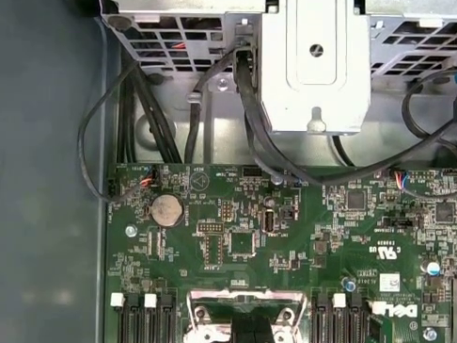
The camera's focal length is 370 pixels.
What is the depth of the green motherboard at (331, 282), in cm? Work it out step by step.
Real size: about 22.7 cm
Edges: (106, 271), (454, 288)
Apparent size = sqrt((454 - 106)^2 + (288 - 271)^2) = 348 px
Depth = focal length * real size / apparent size = 370 * 22.7 / 348 = 24.1 cm
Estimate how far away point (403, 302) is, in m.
0.240
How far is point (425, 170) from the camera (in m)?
0.243
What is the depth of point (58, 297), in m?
0.186
